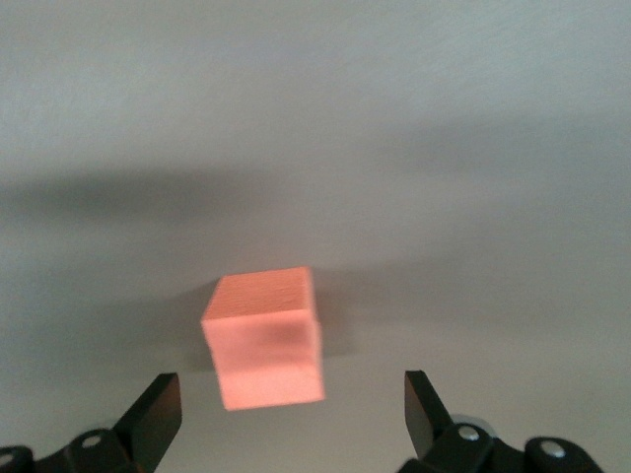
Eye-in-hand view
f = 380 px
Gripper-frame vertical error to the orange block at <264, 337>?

0.2 cm up.

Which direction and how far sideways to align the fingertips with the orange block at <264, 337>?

1.7 cm left.

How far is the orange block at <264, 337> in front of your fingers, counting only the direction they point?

4.1 cm.

